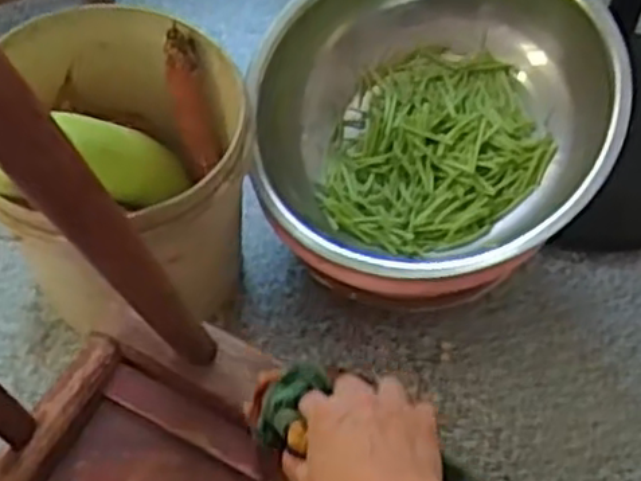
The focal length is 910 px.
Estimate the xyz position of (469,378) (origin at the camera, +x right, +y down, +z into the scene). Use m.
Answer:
(0.162, 0.150, 0.974)

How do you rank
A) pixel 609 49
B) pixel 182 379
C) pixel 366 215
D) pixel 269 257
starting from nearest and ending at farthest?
pixel 182 379 < pixel 609 49 < pixel 366 215 < pixel 269 257

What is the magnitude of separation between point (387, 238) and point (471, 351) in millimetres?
170

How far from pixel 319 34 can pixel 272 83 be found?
0.230ft

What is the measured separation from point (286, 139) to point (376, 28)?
0.481 feet

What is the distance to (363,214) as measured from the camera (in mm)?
946

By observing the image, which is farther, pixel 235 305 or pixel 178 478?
pixel 235 305

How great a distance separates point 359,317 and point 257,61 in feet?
0.988

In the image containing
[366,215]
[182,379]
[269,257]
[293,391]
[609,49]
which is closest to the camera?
[293,391]

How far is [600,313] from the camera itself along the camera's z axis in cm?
102.0

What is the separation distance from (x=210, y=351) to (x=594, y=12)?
50.3 cm

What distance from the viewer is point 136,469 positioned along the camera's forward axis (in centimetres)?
60.8

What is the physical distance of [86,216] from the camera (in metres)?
0.533

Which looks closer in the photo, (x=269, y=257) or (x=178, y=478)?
(x=178, y=478)

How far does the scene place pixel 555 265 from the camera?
1.062m

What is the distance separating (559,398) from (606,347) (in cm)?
8.8

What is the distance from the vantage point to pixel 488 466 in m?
0.920

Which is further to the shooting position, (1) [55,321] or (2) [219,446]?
(1) [55,321]

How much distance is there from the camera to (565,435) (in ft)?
3.069

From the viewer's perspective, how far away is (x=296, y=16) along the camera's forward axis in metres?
0.940

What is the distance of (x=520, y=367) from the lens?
98.1 cm

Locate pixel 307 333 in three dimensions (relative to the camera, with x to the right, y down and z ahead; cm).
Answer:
(-1.5, 10.3, 99.3)

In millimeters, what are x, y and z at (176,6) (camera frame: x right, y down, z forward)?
(-197, -320, 1270)
